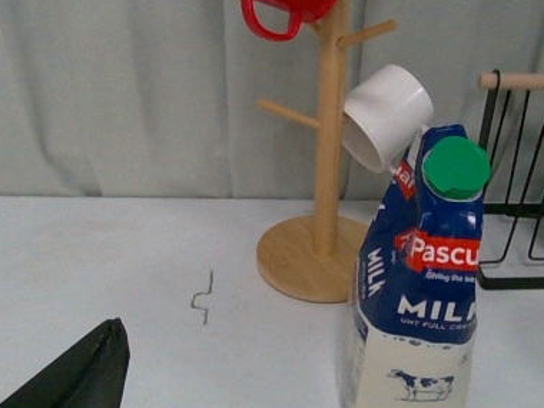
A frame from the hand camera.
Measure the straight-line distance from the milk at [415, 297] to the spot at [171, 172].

Measured in 3D, the distance from the milk at [415, 297] to the spot at [171, 172] is 38.7 centimetres.

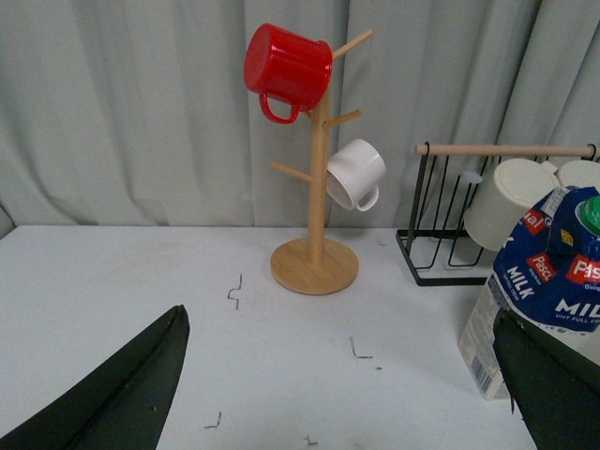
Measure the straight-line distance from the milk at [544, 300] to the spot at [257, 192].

Measured in 3D, the distance from the milk at [544, 300] to the spot at [257, 192] is 40.4 centimetres.

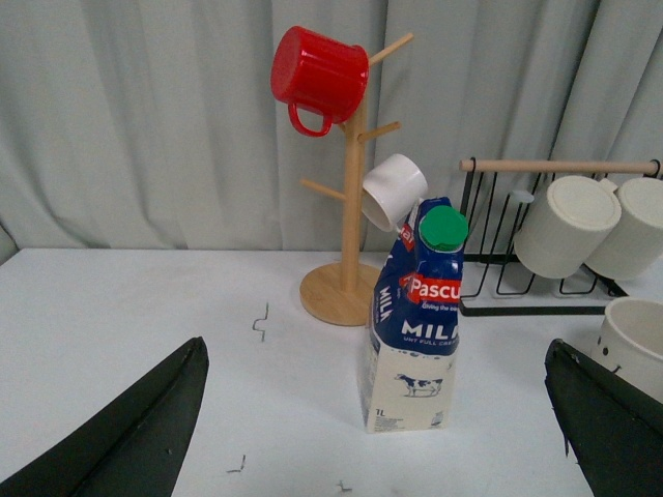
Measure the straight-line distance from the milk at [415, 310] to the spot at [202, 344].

Measured in 3D, the distance from the milk at [415, 310] to the spot at [202, 344] is 20.3 centimetres.

